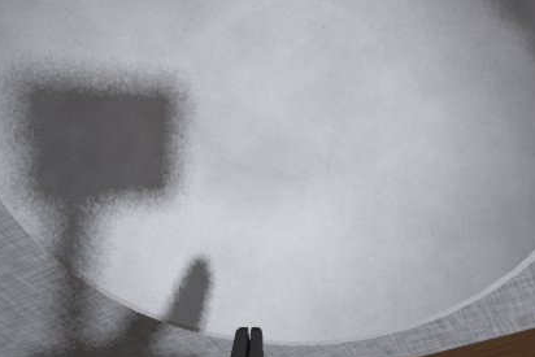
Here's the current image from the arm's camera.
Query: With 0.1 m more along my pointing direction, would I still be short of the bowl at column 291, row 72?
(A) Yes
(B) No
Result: (B)
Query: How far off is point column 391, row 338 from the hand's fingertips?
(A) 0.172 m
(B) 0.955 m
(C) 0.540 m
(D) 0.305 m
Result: (A)
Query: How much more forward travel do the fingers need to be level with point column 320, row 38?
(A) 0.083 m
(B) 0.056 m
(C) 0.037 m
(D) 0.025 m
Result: (A)
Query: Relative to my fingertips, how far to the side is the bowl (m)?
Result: right by 0.009 m
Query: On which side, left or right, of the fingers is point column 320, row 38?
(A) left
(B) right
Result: (B)
